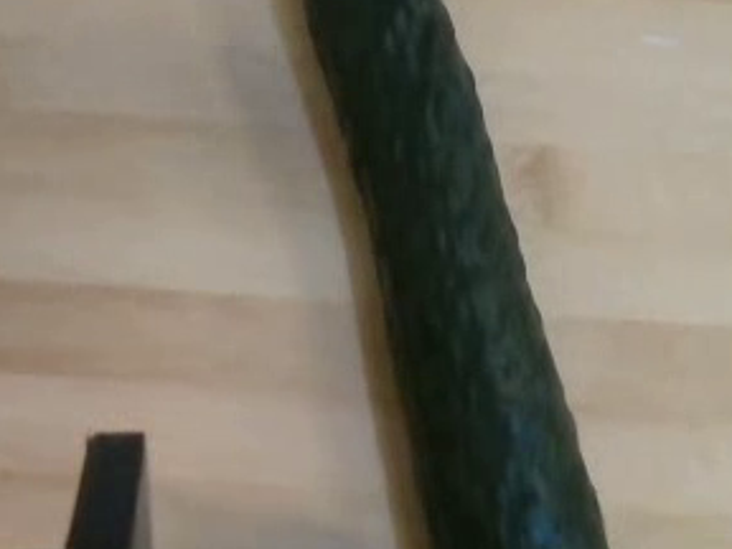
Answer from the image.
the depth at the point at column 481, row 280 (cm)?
roughly 36.2 cm
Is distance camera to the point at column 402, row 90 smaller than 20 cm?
no
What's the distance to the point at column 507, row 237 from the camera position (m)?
roughly 0.371 m
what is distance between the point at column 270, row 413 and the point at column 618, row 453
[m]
roughly 0.087 m
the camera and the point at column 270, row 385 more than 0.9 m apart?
no
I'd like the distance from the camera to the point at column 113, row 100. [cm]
roughly 40.6 cm
